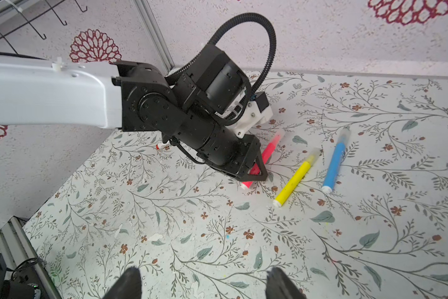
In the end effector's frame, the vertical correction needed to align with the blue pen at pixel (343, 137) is 59 millimeters down.
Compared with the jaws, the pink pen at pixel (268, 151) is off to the right.
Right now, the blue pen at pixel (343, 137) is 415 millimeters from the gripper tips.
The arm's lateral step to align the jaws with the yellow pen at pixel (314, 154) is 212 millimeters to the right.
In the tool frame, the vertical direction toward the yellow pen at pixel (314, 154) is down.
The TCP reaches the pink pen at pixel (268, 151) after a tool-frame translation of 134 millimeters to the right, 93 millimeters down and 325 millimeters forward.
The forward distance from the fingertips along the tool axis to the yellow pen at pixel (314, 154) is 297 millimeters.
